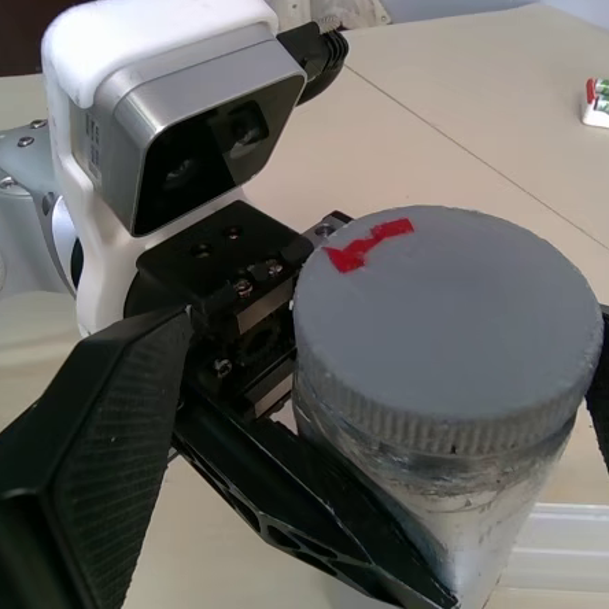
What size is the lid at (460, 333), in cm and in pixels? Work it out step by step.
Actual size ≈ 4.6 cm
Edges: (294, 308), (598, 354)
Size in pixels = √((598 − 294)² + (354 − 308)²) = 307 px
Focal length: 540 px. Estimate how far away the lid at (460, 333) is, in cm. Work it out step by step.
Distance from the camera = focal length × actual size / size in pixels = 540 × 4.6 / 307 = 8.1 cm
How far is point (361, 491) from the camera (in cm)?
9.3
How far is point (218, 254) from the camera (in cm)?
13.1
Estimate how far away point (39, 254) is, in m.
0.183
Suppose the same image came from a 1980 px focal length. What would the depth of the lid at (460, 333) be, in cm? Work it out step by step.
Distance from the camera = focal length × actual size / size in pixels = 1980 × 4.6 / 307 = 29.7 cm
